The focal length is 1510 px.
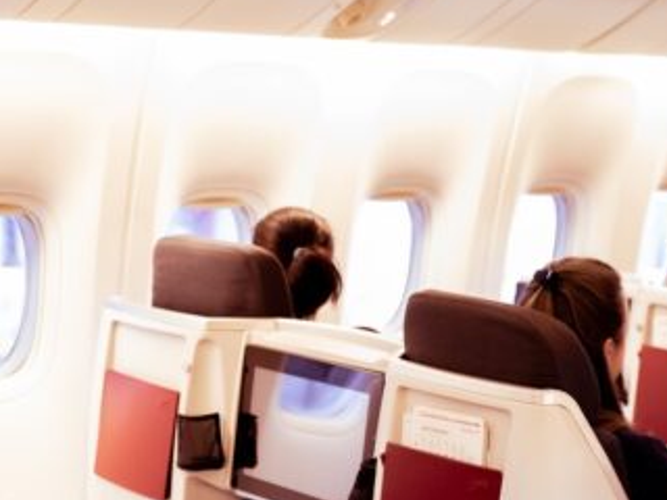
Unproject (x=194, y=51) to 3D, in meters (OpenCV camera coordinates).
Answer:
(-0.56, -0.82, 6.43)

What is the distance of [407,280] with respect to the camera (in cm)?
816

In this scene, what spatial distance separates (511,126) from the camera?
8133mm

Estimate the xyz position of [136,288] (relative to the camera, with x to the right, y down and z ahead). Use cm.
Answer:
(-80, 16, 637)

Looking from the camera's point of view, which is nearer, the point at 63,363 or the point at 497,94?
the point at 63,363

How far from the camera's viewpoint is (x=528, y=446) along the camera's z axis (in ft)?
10.3

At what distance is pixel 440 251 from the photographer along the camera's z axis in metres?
8.07

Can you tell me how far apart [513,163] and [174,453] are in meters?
4.23

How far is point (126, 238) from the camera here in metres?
6.34

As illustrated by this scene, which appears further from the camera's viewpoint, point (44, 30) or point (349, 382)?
point (44, 30)

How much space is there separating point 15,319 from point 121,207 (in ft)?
2.14

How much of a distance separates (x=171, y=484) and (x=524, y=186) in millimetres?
4351

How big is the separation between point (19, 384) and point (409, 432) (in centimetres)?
324

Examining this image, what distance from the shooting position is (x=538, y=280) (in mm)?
3796

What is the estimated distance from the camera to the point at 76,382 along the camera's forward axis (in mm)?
6339

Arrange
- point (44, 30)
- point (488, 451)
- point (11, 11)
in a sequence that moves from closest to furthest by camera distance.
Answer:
point (488, 451) → point (11, 11) → point (44, 30)

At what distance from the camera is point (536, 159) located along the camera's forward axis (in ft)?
27.5

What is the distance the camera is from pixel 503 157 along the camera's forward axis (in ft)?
26.7

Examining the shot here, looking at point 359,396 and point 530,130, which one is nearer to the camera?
point 359,396

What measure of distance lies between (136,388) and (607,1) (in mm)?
2863

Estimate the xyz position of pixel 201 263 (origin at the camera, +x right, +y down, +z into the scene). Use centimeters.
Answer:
(-37, 4, 440)

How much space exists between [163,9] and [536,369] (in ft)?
8.09

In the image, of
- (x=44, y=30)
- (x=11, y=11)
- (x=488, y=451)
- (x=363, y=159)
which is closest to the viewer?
(x=488, y=451)
